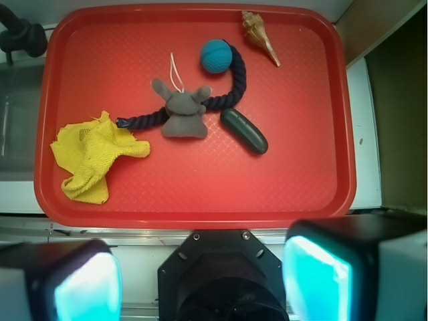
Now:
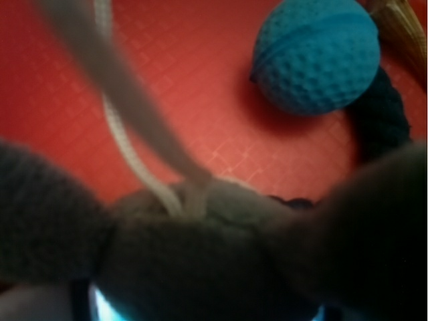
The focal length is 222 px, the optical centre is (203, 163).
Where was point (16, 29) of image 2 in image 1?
[124, 44]
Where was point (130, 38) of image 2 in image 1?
[165, 49]
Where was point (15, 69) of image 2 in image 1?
[128, 60]
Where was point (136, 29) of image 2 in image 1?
[167, 45]
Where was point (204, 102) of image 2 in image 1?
[190, 69]
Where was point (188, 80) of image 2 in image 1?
[185, 62]
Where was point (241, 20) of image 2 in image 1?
[202, 40]
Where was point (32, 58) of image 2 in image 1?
[133, 56]
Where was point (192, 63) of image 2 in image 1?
[186, 56]
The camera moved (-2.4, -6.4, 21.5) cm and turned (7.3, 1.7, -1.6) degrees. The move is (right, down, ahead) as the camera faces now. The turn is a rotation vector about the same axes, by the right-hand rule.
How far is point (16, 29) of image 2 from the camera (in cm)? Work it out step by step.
Match in image 1: (124, 44)
Lens distortion: too large to triangulate
Depth ≈ 9.2 cm
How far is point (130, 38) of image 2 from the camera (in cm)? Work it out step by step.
Match in image 1: (165, 49)
Lens distortion: too large to triangulate
Depth ≈ 9.3 cm
